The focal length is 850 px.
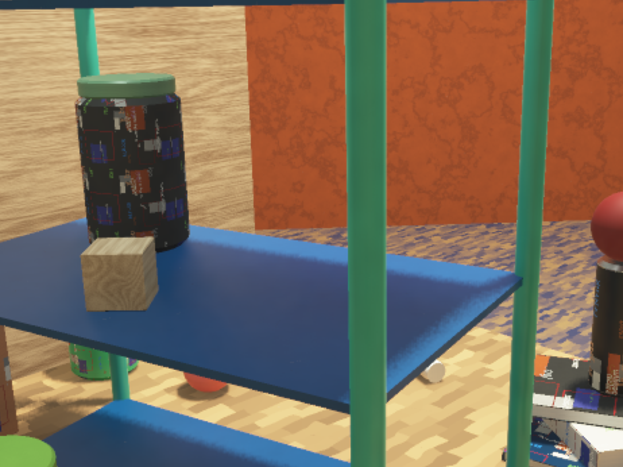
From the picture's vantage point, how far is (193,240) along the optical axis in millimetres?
779

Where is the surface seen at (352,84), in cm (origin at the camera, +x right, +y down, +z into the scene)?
(1.9, -6.9, 39.6)

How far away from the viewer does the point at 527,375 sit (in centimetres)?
67.3

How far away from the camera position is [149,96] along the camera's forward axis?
70.8 cm

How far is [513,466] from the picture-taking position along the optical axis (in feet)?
2.28

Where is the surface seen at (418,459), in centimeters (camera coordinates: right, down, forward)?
(10.3, 21.8, 81.3)

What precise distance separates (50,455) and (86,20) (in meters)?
0.46

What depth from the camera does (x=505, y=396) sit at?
3.078 ft

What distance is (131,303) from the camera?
0.60 m

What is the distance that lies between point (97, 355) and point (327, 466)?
340mm

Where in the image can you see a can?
(620,327)

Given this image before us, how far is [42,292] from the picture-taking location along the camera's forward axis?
2.127 feet

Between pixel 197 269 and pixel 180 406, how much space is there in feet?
0.97

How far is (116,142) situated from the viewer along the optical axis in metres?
0.71
